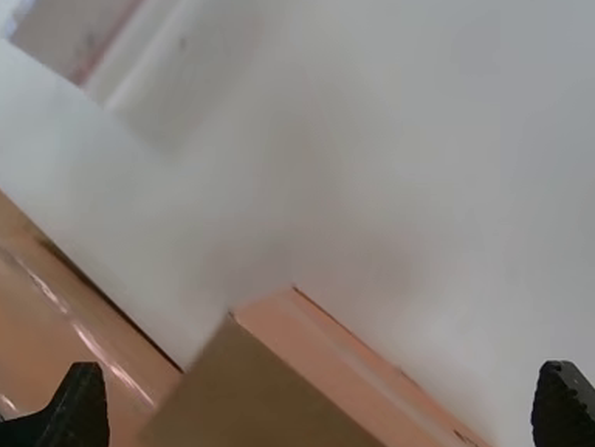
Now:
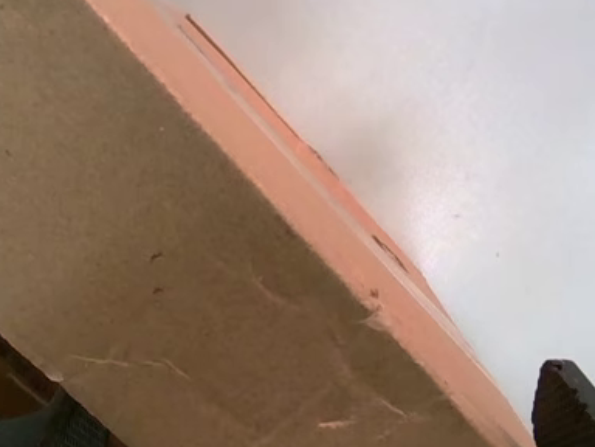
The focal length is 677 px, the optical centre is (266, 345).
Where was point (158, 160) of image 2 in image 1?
[315, 442]
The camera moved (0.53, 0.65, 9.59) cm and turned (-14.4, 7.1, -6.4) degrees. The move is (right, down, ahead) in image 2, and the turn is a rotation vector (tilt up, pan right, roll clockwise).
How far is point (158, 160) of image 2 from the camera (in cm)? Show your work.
In image 1: (315, 442)
Lens distortion: small
Corrected for the turn = (315, 442) rotated by (14.4, -7.1, 6.4) degrees = (229, 271)
Disparity in y = 271 − 160 = 111 px
Pixels from centre = 271 − 345 = -74 px
Depth = (focal length × move down − pixels from centre × move ahead) / disparity = (677 × 0.65 − (-74) × 9.59) / 111 = (440.05 − (-709.66)) / 111 = 1149.71 / 111 = 10.4 cm
